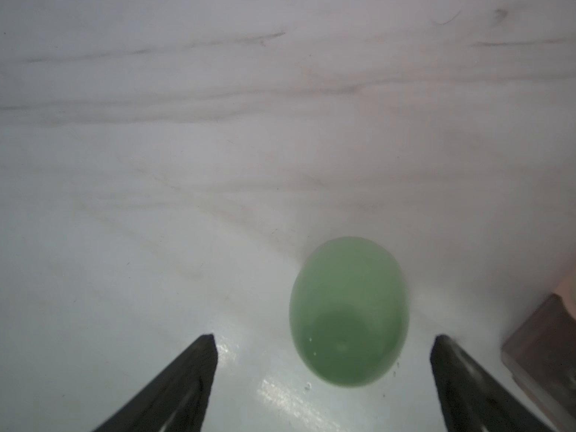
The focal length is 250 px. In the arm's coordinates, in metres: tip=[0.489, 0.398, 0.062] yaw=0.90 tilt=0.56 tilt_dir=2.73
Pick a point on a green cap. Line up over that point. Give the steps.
Green cap: pixel (348, 305)
Spot straight below the gripper: (323, 352)
Gap right in the image: about 0.010 m
Gap up in the image: about 0.018 m
Image right, in the arm's axes = (cos(yaw), sin(yaw)) = (cos(0.90), sin(0.90)) = (0.622, 0.783)
Image up, in the arm's axes = (-sin(yaw), cos(yaw)) = (-0.783, 0.622)
Move = gap right * image right + gap up * image up = 0.010 * (0.622, 0.783) + 0.018 * (-0.783, 0.622) = (-0.008, 0.019) m
Goal = tip + move = (0.489, 0.398) + (-0.008, 0.019) = (0.481, 0.417) m
Distance to move = sqrt((-0.008)^2 + 0.019^2) = 0.021 m
Lined up already (within 0.02 m)? 0.021 >= 0.02, so no
